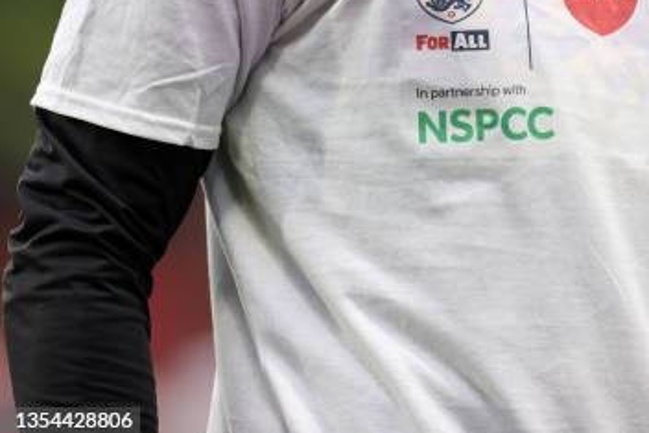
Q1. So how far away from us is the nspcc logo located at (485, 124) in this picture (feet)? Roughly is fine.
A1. 6

